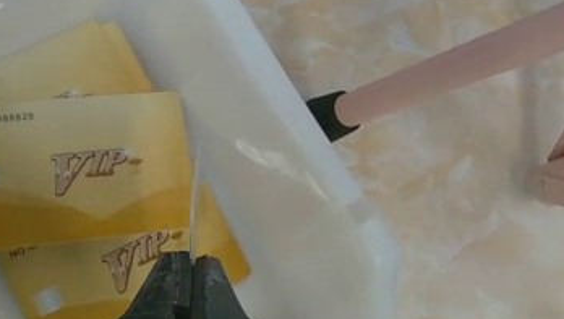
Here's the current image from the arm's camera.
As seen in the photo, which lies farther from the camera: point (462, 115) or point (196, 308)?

point (462, 115)

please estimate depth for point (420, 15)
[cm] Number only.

34.2

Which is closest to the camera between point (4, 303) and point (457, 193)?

point (4, 303)

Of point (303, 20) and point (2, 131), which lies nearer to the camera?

point (2, 131)

